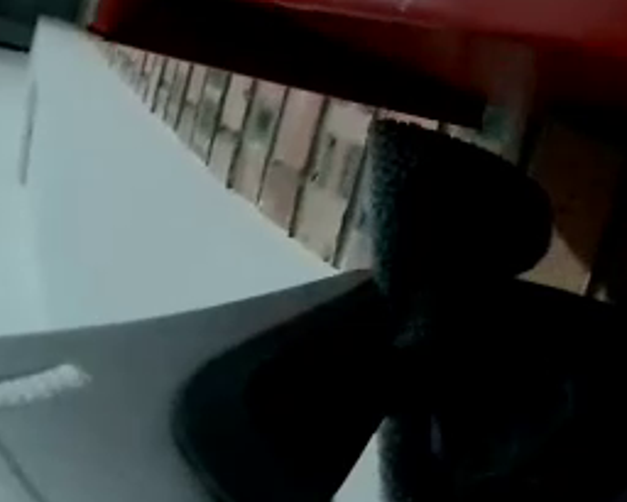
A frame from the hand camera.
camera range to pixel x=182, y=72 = 52.2 cm.
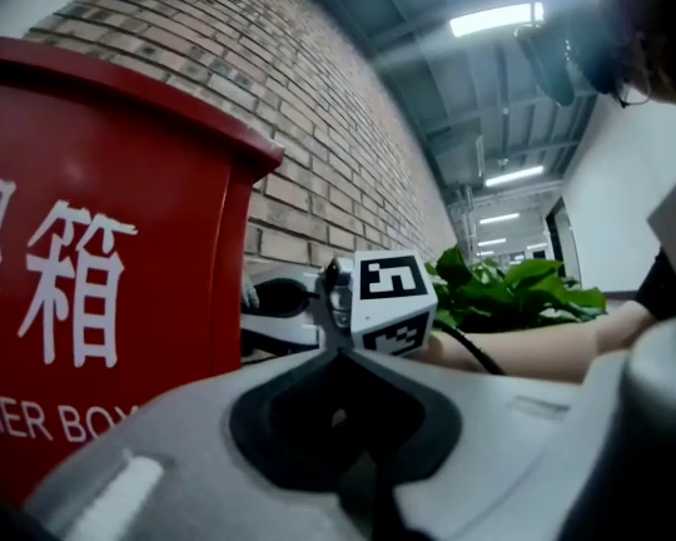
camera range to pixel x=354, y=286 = 14.8 cm.
